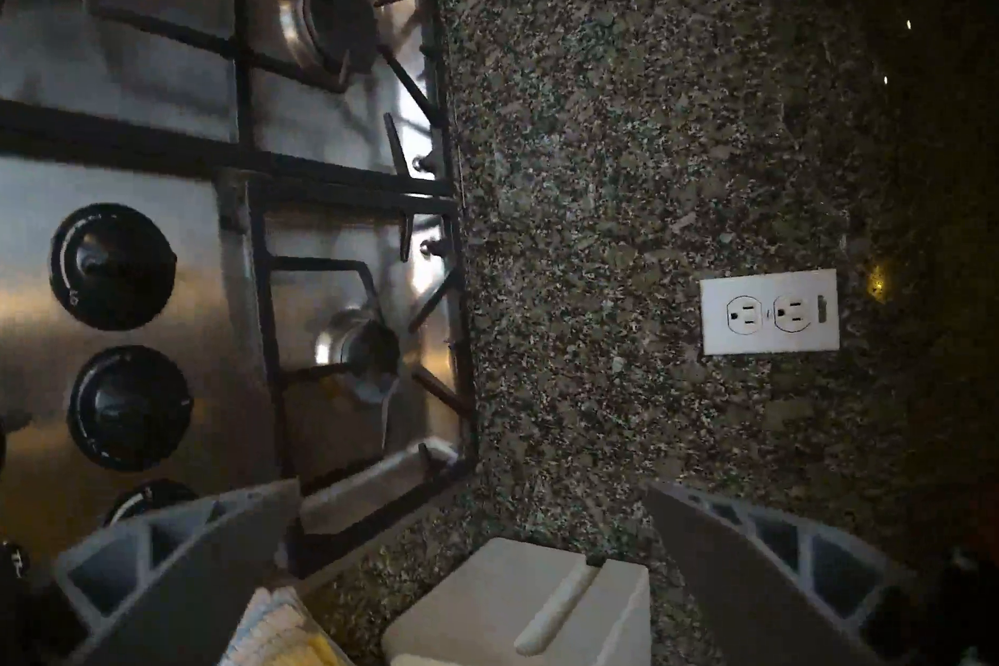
1. Can I get the width of the large knob located at x=112, y=269?
It's about 6.4 cm across.
2. distance camera the large knob located at x=112, y=269
The camera is 25.2 cm from the large knob located at x=112, y=269.
